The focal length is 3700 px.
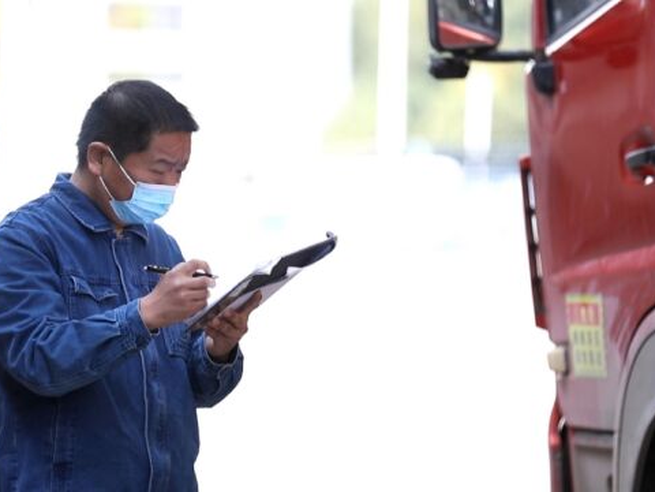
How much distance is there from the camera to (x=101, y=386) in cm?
788

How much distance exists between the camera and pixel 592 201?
884 cm

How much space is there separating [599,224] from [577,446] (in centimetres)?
78

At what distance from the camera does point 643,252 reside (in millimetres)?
7964

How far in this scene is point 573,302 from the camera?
364 inches

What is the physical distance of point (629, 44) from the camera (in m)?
8.09

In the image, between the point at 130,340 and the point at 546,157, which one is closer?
the point at 130,340

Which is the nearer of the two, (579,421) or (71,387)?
(71,387)

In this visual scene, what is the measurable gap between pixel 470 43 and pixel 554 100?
1.16 feet

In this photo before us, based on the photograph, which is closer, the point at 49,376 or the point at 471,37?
the point at 49,376

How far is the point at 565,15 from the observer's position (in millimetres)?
9436

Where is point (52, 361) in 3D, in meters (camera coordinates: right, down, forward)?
(-0.55, 0.23, 7.45)

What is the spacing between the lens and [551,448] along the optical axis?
964cm

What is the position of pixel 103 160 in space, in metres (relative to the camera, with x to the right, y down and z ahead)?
(-0.49, -0.19, 8.12)

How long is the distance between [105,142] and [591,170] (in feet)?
4.35

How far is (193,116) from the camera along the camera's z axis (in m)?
8.22

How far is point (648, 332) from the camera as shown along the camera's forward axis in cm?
752

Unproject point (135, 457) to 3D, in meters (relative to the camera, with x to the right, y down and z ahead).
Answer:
(-0.41, 0.45, 7.89)

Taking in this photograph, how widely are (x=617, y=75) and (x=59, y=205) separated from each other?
129 centimetres

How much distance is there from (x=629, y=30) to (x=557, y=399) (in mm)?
1879

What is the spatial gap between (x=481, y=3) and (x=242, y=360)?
4.68 feet
